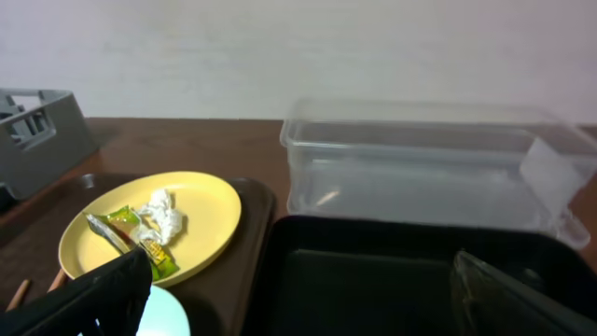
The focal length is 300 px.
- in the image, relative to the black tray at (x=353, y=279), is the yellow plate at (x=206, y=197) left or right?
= left
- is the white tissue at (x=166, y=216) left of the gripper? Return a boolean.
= true
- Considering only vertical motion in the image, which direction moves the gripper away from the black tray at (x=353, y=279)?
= up
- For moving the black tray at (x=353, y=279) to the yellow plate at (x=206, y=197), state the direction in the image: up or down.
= up
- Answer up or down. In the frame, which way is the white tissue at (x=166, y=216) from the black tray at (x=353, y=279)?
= up
